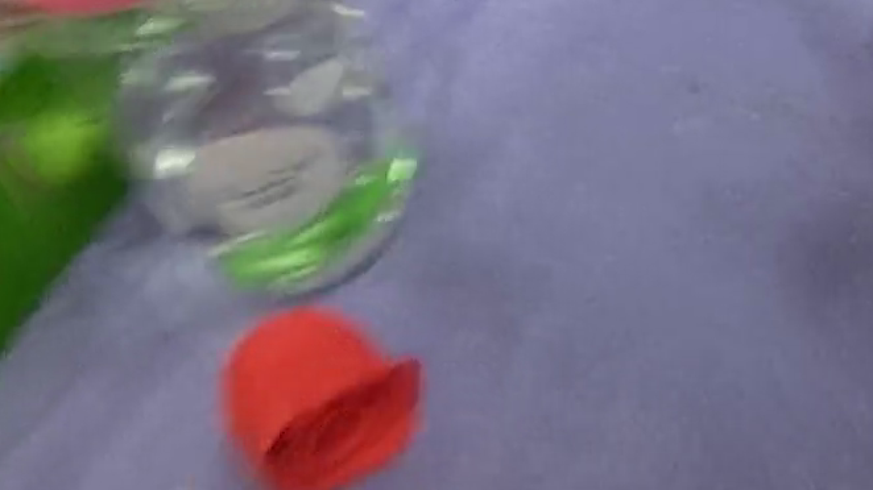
(1) Which half of the picture would contain the part of the purple flowered cloth at pixel (845,257), right or left, after a flip that keeps the left and right edges where they are?
A) right B) left
Solution: A) right
(2) The purple flowered cloth at pixel (845,257) would end up on which side, right or left, if the picture were turned through 360°?
A) right B) left
Solution: A) right
